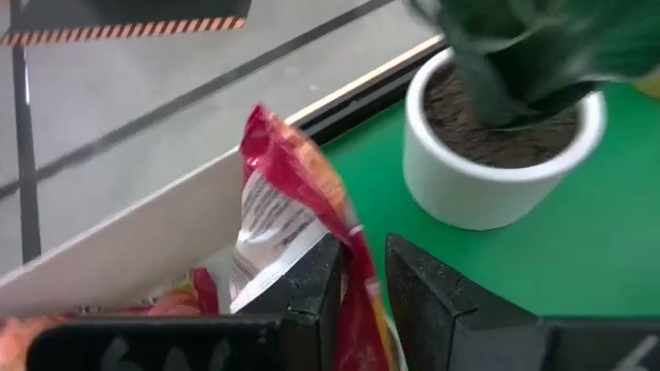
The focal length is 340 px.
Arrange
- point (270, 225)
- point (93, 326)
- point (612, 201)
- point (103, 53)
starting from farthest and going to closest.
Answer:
point (103, 53), point (612, 201), point (270, 225), point (93, 326)

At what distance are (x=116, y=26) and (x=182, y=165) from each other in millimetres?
1045

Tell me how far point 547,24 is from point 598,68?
0.102ft

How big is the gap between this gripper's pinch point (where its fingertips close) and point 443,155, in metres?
0.079

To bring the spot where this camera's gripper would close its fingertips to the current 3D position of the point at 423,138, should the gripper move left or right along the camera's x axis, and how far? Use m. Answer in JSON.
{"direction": "right", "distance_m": 0.036}

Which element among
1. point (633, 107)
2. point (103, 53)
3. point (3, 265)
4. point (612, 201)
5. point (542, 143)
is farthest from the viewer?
point (103, 53)

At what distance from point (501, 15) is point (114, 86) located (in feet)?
6.037

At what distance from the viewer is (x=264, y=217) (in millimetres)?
120

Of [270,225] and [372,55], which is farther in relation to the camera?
[372,55]

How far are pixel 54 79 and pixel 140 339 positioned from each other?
7.073ft

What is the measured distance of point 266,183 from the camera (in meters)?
0.116

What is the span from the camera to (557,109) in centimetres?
14.0

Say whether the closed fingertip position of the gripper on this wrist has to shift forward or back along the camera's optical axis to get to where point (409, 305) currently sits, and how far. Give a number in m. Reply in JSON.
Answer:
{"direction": "back", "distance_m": 0.033}

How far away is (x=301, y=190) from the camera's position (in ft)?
0.351

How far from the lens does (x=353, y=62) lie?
1.397 m

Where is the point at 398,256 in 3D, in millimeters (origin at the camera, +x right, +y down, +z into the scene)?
(17, 17, 85)

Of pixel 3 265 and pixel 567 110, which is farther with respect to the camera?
pixel 3 265

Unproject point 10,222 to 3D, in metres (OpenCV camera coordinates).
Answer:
(-1.260, 0.130, 1.293)

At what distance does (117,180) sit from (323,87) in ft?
2.953

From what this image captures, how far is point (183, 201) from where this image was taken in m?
0.179

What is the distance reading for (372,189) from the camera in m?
0.242

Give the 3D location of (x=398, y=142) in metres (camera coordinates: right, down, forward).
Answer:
(0.050, -0.035, 0.255)

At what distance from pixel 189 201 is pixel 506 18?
0.164 m

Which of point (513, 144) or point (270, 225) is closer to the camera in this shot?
point (270, 225)

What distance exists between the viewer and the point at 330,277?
2.89 inches

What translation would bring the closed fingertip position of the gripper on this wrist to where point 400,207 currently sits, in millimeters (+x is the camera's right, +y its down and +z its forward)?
(37, -6, 124)

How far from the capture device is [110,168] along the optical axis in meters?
1.338
